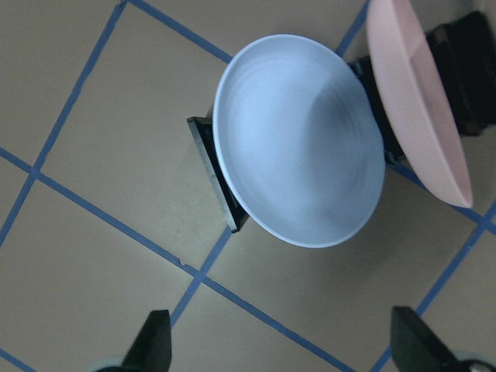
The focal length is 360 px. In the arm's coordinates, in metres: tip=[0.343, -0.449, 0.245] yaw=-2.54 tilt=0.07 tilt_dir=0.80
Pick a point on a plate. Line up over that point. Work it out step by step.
Plate: pixel (298, 141)
Where the gripper would land: (276, 230)
Gap right in the picture ~ 0.023 m
Gap up in the picture ~ 0.079 m
Picture right, in the arm's axes = (cos(yaw), sin(yaw)) = (cos(-2.54), sin(-2.54)) = (-0.824, -0.566)
Picture up, in the arm's axes = (-sin(yaw), cos(yaw)) = (0.566, -0.824)
Move = gap right * picture right + gap up * picture up = 0.023 * (-0.824, -0.566) + 0.079 * (0.566, -0.824) = (0.026, -0.078) m
New position = tip + move = (0.343, -0.449) + (0.026, -0.078) = (0.369, -0.527) m
Distance to move = sqrt(0.026**2 + (-0.078)**2) = 0.082 m
Lined up before the move (within 0.02 m)? 0.082 >= 0.02, so no
